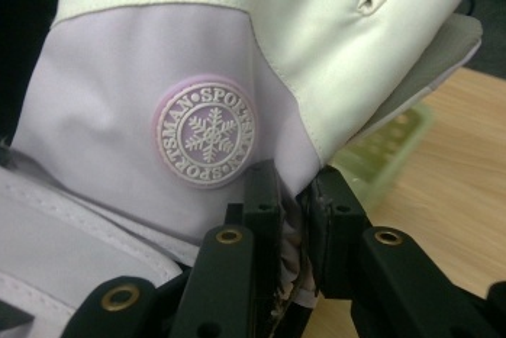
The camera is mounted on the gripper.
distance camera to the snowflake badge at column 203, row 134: 9 cm.
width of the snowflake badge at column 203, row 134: 3 cm.
